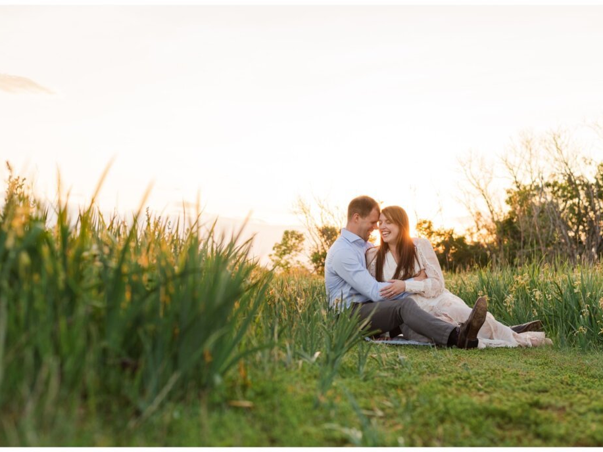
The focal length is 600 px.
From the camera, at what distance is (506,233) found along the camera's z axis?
18607 mm

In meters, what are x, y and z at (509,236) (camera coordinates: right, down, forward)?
(6.46, 0.32, 18.48)

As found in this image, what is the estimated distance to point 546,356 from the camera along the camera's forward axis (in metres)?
5.17

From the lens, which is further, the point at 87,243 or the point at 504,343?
the point at 504,343

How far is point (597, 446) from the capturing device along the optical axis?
2.59 metres

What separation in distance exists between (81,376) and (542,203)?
1906cm

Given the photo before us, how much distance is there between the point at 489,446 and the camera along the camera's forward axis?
8.30 feet

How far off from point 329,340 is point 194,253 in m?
1.42

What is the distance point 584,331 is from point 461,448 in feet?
12.3

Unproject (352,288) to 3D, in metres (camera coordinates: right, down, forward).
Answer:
(0.51, 0.64, 6.04)

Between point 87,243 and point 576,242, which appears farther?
point 576,242

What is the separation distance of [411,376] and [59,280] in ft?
6.80

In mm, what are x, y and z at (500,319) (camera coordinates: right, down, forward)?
(2327, 1095, 6947)

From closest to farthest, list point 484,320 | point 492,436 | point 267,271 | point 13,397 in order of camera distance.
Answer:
point 13,397
point 492,436
point 267,271
point 484,320

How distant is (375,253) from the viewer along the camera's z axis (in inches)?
247

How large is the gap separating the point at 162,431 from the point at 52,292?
0.68 metres

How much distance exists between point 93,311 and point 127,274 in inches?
7.9

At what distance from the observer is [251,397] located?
267 centimetres

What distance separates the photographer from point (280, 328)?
12.8 ft

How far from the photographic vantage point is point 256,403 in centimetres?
264

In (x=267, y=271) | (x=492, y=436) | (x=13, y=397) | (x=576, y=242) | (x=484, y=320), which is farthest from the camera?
(x=576, y=242)

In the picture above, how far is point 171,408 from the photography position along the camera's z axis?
2.33 meters
